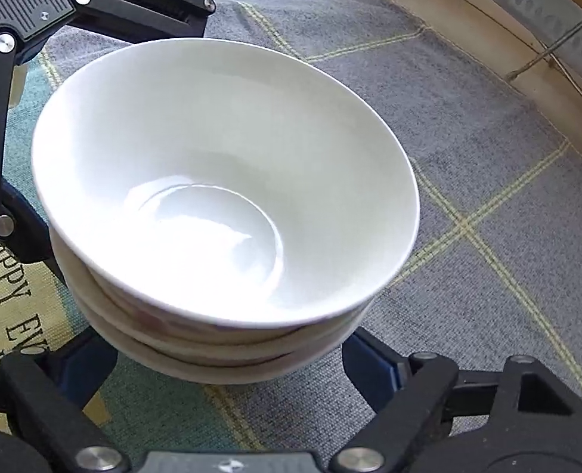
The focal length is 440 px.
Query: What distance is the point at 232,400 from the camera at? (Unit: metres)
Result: 0.168
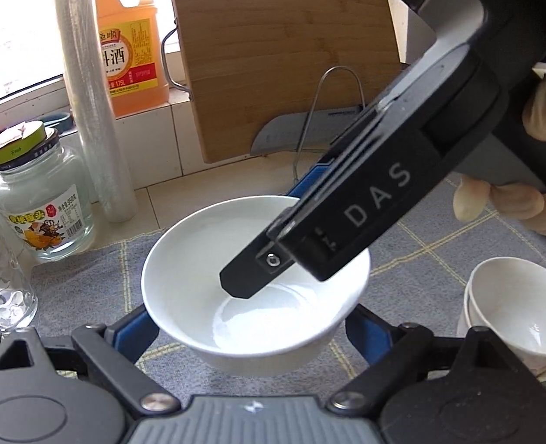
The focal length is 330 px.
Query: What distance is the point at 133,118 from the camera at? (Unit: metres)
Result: 0.376
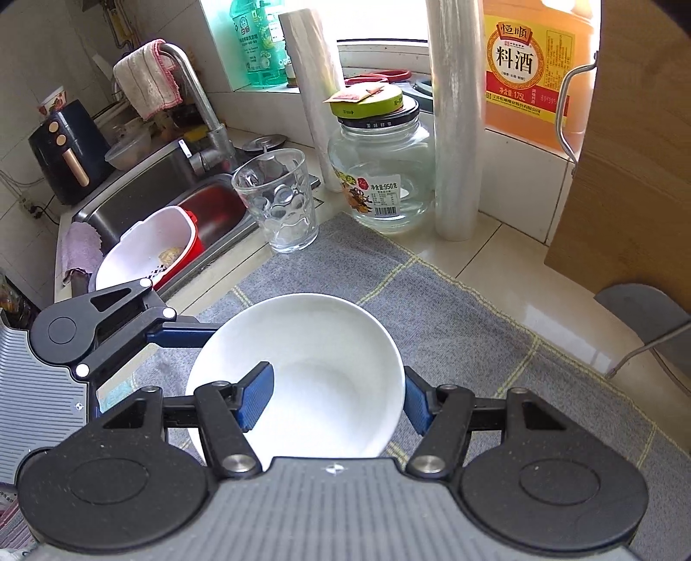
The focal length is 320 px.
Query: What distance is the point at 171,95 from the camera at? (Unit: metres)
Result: 0.416
